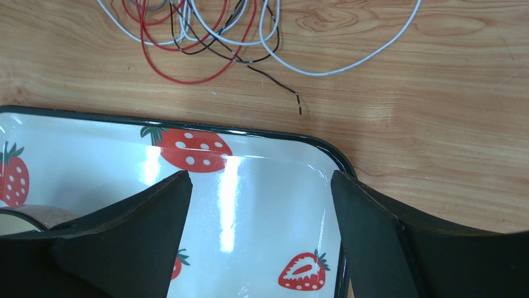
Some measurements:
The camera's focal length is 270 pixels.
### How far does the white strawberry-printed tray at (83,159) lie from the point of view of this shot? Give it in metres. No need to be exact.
0.25 m

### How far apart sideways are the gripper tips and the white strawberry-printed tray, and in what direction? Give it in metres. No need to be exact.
0.16 m to the left

